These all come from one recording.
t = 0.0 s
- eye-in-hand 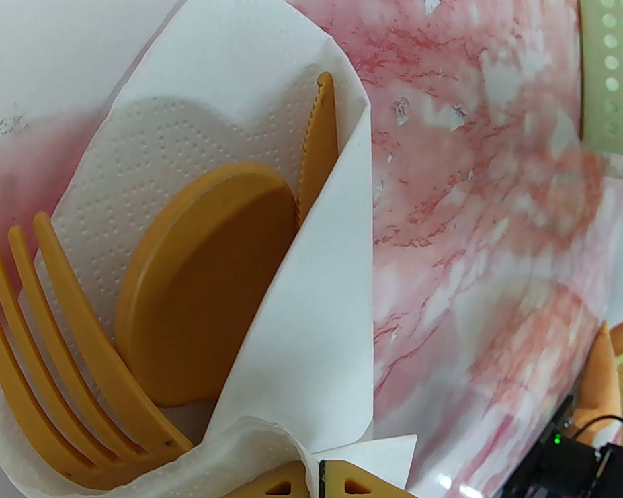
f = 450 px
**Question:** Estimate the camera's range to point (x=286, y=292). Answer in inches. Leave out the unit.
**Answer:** 3.1

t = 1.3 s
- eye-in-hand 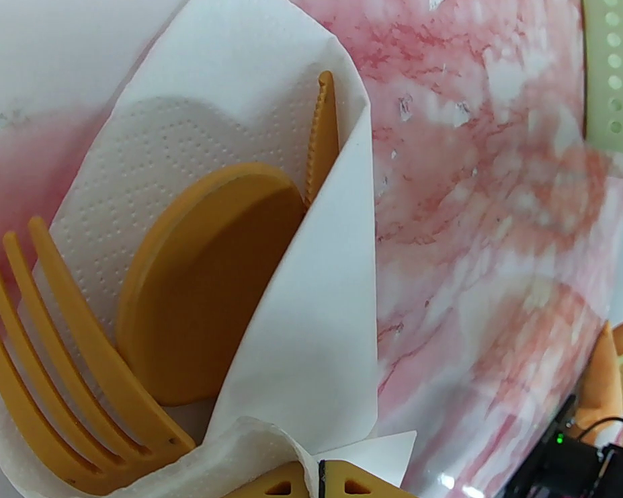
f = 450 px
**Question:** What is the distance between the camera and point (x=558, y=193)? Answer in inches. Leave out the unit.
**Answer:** 9.0

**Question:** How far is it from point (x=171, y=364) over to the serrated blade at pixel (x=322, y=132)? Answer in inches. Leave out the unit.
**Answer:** 2.0

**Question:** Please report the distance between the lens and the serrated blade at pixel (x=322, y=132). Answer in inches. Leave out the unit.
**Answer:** 3.4

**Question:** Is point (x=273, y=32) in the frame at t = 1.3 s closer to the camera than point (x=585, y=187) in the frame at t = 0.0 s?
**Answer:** Yes.

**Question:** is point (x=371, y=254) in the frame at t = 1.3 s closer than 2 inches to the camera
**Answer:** No.

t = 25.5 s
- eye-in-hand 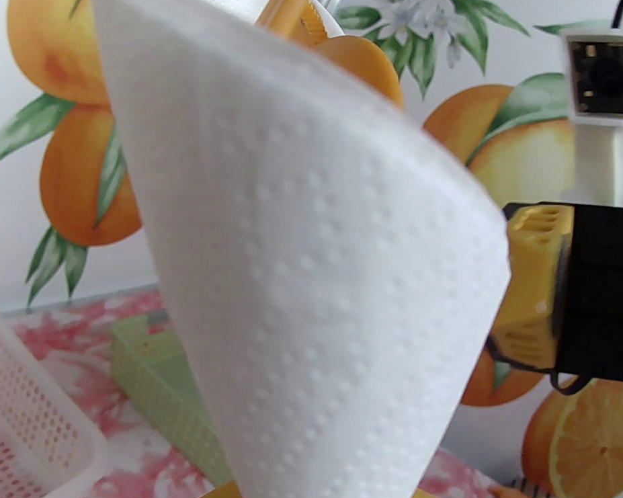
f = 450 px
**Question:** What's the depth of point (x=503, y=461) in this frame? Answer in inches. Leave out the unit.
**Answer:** 27.0

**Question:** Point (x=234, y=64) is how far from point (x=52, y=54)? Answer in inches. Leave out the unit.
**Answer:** 21.8

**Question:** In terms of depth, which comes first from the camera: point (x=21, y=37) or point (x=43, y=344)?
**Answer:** point (x=21, y=37)

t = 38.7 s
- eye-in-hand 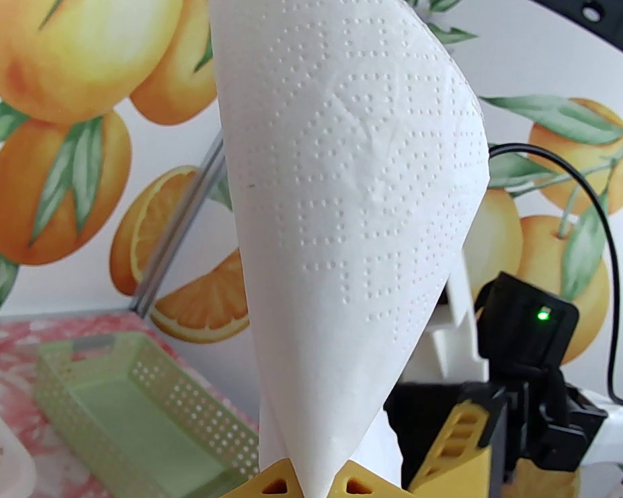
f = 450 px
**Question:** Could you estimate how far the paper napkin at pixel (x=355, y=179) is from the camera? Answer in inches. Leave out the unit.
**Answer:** 2.6

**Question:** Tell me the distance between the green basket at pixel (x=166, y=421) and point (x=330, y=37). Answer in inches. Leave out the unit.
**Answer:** 25.6

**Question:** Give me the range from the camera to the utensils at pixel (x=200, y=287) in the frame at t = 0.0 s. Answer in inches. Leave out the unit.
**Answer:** 3.0

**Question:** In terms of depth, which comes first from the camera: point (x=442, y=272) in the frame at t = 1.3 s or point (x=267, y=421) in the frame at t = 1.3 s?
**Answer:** point (x=267, y=421) in the frame at t = 1.3 s

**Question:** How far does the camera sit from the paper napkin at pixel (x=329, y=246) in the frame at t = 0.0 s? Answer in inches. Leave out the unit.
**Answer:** 3.3

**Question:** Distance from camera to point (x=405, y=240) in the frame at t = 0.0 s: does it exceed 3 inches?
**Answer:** Yes.

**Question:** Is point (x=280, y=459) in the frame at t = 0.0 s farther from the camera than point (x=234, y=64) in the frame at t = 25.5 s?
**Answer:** Yes.

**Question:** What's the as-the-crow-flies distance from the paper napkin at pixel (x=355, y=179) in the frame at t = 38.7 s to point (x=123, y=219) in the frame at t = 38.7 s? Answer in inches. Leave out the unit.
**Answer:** 29.9

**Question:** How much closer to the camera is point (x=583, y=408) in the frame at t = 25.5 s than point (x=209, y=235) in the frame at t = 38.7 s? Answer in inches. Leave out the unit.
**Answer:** 10.3

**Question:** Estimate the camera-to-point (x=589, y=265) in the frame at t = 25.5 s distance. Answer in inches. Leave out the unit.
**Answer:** 6.0

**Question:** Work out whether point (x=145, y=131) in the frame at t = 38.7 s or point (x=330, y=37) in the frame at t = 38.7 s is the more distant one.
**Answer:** point (x=145, y=131) in the frame at t = 38.7 s

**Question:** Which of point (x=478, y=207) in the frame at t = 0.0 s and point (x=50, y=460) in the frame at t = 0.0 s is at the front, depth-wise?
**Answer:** point (x=50, y=460) in the frame at t = 0.0 s

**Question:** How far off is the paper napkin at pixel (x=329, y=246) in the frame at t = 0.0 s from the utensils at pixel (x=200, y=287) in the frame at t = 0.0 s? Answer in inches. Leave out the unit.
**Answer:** 1.0

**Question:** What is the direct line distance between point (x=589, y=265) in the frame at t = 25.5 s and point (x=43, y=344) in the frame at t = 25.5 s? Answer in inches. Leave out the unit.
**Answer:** 24.1

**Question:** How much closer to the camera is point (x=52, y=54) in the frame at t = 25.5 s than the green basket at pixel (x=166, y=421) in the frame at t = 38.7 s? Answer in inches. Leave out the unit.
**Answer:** 6.6

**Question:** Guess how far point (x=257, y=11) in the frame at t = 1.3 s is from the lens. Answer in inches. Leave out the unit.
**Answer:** 3.0

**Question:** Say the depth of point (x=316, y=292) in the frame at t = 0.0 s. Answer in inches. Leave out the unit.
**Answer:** 3.3

